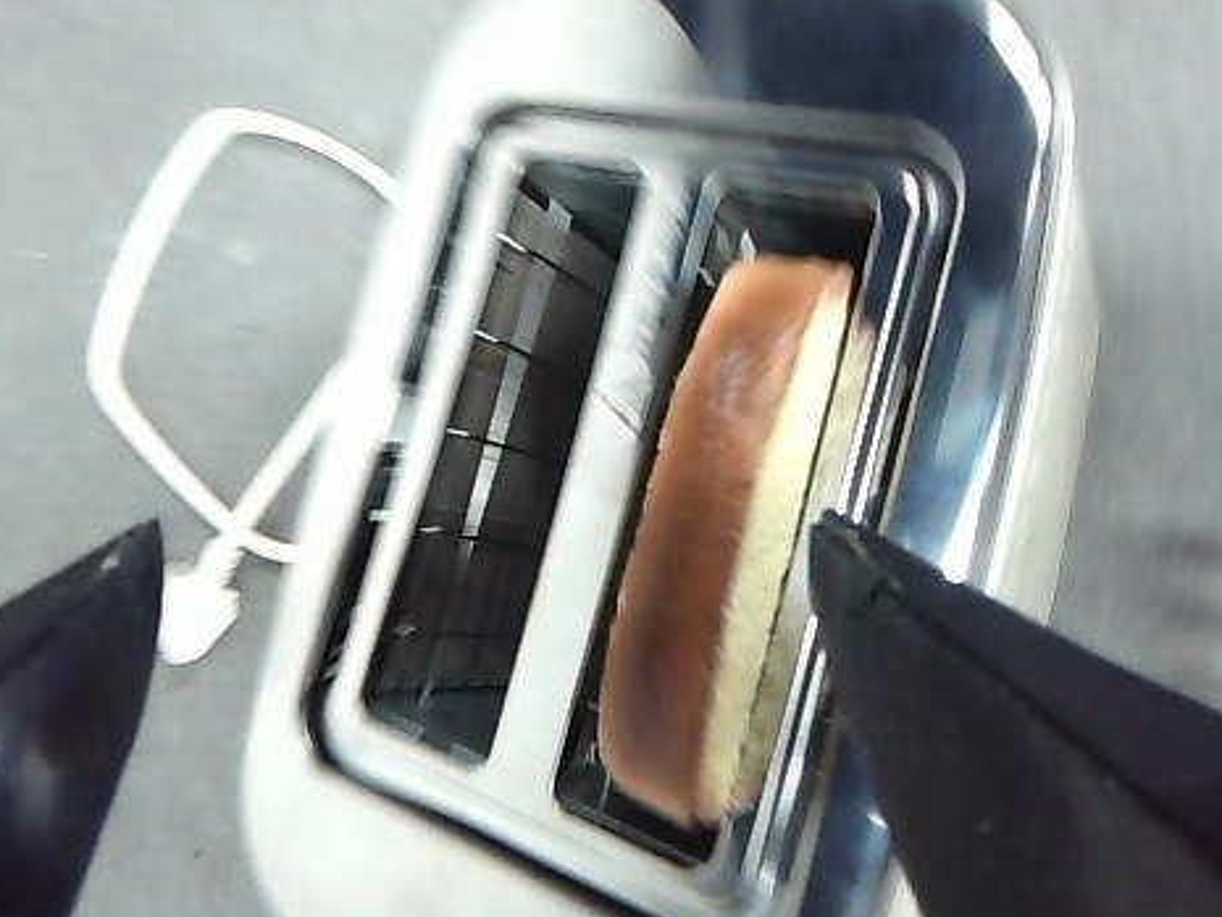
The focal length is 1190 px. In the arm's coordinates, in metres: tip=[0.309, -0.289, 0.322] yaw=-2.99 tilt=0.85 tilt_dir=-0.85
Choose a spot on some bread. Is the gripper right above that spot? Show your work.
Bread: pixel (731, 524)
Going straight down, the gripper lands at: (996, 662)
Error right in the image ≈ -0.010 m
Error up in the image ≈ 0.018 m
Image right, in the arm's axes = (cos(yaw), sin(yaw)) = (cos(-2.99), sin(-2.99)) = (-0.989, -0.151)
Image up, in the arm's axes = (-sin(yaw), cos(yaw)) = (0.151, -0.989)
Move = error right × image right + error up × image up = -0.010 × (-0.989, -0.151) + 0.018 × (0.151, -0.989) = (0.013, -0.016) m
Goal = tip + move = (0.309, -0.289) + (0.013, -0.016) = (0.322, -0.305) m
Distance to move = √(0.013² + (-0.016)²) = 0.021 m
Lined up (within 0.02 m)? 0.021 ≥ 0.02, so no
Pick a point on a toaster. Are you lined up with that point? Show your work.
Toaster: pixel (419, 392)
Going straight down, the gripper lands at: (996, 662)
Error right in the image ≈ -0.093 m
Error up in the image ≈ 0.059 m
Image right, in the arm's axes = (cos(yaw), sin(yaw)) = (cos(-2.99), sin(-2.99)) = (-0.989, -0.151)
Image up, in the arm's axes = (-sin(yaw), cos(yaw)) = (0.151, -0.989)
Move = error right × image right + error up × image up = -0.093 × (-0.989, -0.151) + 0.059 × (0.151, -0.989) = (0.101, -0.044) m
Goal = tip + move = (0.309, -0.289) + (0.101, -0.044) = (0.410, -0.333) m
Distance to move = √(0.101² + (-0.044)²) = 0.110 m
Lined up (within 0.02 m)? 0.110 ≥ 0.02, so no
